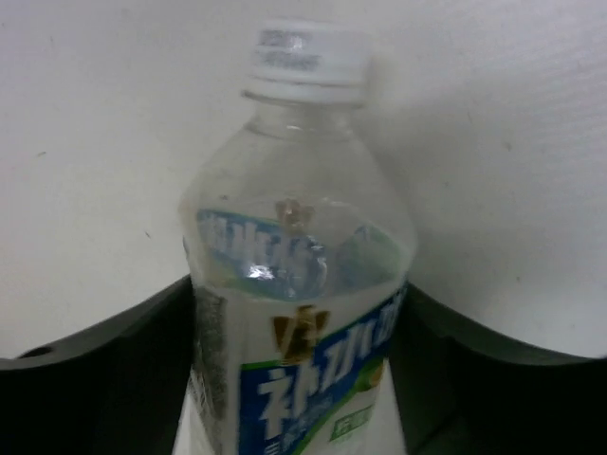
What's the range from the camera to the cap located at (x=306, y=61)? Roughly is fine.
5 inches

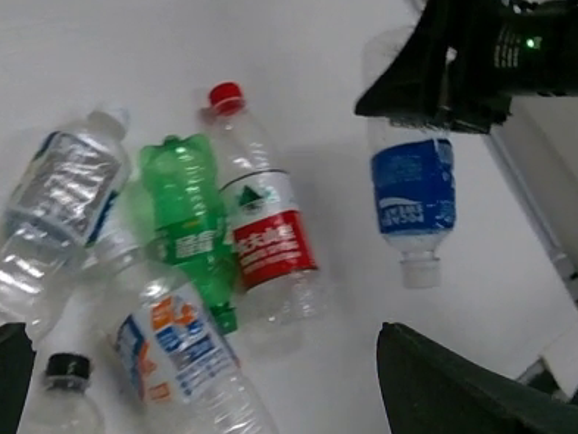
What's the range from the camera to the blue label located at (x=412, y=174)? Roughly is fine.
18 inches

